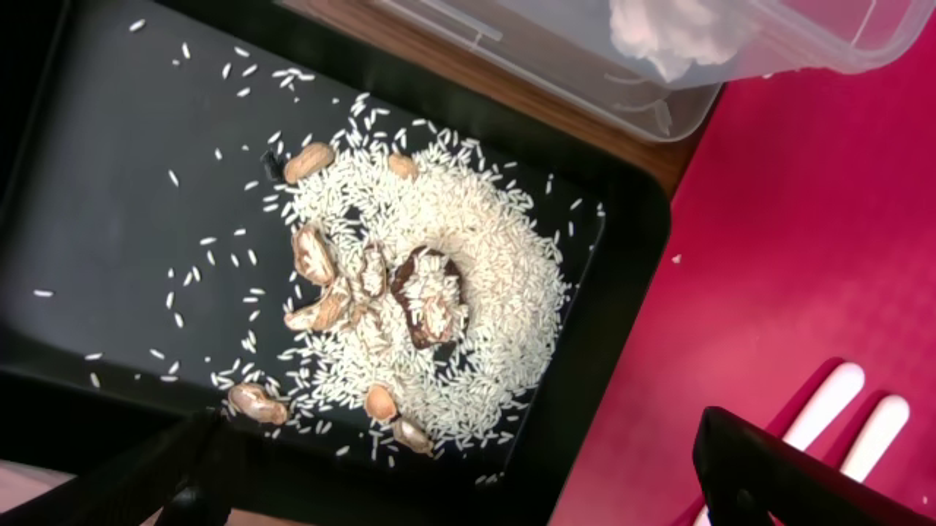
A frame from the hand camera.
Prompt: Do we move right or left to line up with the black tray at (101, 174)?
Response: left

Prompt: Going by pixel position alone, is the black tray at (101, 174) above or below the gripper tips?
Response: above

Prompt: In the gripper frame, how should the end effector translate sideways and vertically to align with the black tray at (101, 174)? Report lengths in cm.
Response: left by 14.9, up by 2.1

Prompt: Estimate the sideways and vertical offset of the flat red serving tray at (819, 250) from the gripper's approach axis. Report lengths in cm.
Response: right by 20.0, down by 3.8

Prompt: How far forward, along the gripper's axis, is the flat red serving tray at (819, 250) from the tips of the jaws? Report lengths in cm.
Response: 17.4

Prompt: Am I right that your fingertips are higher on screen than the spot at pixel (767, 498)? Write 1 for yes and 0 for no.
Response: 1

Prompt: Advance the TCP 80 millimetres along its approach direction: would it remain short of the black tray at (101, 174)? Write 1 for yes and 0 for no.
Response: 1

